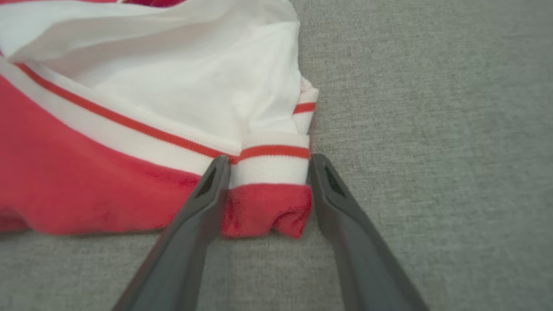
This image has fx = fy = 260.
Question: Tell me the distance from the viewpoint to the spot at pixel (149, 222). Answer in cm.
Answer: Approximately 9.4 cm.

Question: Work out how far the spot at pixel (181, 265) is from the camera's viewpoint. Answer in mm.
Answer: Approximately 64 mm.

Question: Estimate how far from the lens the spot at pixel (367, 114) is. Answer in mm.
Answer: Approximately 110 mm.

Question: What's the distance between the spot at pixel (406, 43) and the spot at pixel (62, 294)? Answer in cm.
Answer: Approximately 17.8 cm.

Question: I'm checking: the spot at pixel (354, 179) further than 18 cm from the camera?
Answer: No.

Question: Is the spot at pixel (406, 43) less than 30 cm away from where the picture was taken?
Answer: Yes.

